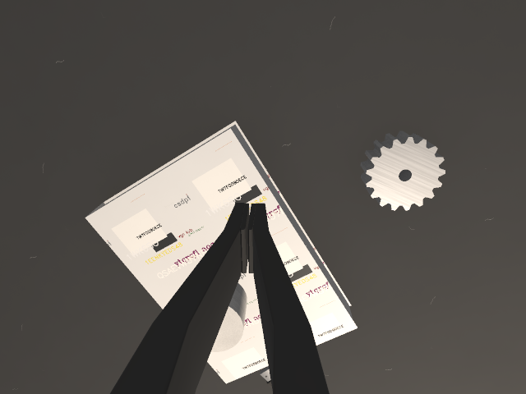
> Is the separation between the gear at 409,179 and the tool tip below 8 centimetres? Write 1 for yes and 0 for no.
0
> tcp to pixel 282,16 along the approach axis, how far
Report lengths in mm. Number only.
115
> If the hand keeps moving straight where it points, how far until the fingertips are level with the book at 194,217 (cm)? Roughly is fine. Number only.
9
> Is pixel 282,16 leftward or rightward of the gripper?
right
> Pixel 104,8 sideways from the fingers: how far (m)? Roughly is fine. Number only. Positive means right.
-0.10
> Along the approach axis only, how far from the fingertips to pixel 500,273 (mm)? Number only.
110
